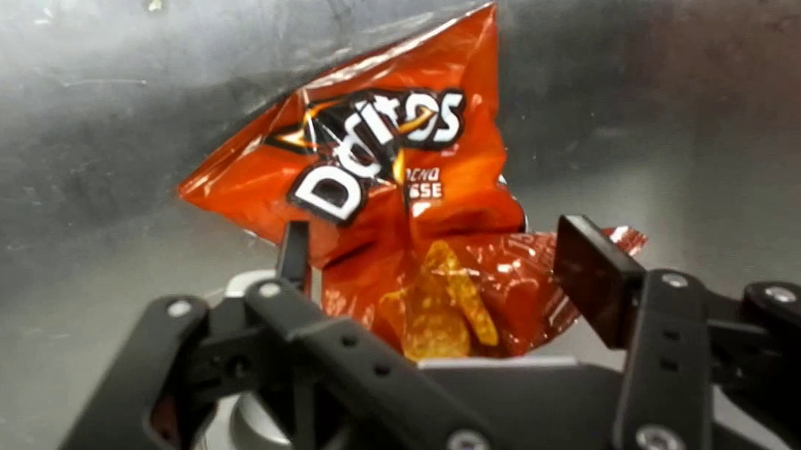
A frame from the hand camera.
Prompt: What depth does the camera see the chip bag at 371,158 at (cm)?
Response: 17.9 cm

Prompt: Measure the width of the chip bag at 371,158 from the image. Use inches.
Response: 2.5 in

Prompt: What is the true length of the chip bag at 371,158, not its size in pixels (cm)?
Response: 11.3 cm

